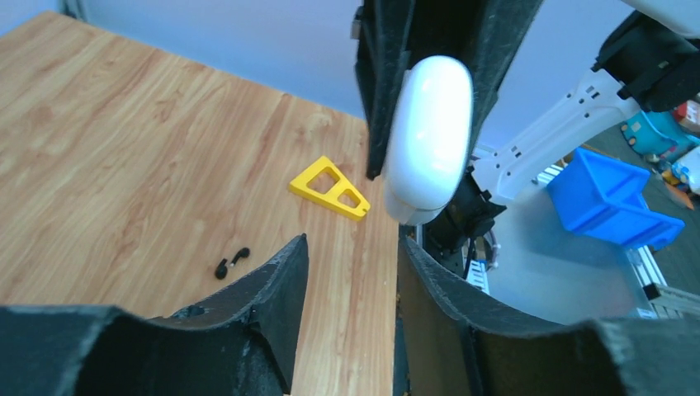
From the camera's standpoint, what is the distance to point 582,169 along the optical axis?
729 millimetres

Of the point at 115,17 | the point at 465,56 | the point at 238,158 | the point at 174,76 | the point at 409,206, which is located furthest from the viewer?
the point at 115,17

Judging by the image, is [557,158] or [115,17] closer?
[557,158]

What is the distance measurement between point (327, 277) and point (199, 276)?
168mm

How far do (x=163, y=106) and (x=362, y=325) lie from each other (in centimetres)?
48.3

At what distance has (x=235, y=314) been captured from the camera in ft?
0.234

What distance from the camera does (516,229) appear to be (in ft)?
2.305

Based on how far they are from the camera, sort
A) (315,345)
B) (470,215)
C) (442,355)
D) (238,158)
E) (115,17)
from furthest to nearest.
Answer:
1. (115,17)
2. (238,158)
3. (470,215)
4. (315,345)
5. (442,355)

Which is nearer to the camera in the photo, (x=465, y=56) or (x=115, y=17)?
(x=465, y=56)

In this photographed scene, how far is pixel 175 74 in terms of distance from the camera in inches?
25.75

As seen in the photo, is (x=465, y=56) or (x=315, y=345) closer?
(x=465, y=56)

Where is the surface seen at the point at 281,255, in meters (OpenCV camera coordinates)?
(-0.025, 0.018, 0.117)

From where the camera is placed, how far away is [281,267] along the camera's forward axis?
0.347 ft

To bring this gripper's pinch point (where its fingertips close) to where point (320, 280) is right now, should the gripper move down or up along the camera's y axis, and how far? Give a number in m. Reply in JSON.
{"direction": "down", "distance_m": 0.094}

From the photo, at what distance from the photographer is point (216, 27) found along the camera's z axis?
694mm

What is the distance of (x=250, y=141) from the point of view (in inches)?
24.19

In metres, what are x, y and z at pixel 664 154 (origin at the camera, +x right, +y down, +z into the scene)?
(2.717, -0.411, 3.115)

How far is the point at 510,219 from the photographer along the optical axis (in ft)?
2.357

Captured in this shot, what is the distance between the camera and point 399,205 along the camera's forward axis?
0.361ft

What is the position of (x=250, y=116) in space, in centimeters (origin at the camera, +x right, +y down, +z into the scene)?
(-19.3, -15.4, 65.1)

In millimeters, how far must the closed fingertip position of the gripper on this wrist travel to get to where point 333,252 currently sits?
390

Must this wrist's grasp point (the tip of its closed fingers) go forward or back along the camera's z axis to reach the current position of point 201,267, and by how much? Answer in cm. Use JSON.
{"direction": "forward", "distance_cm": 30.7}

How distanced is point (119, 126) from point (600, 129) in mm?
662

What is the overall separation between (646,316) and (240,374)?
0.866 metres

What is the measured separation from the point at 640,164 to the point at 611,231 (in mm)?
3067

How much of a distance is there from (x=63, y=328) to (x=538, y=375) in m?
0.051

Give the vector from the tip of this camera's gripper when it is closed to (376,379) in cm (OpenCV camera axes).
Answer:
(2.6, 20.5, 29.5)
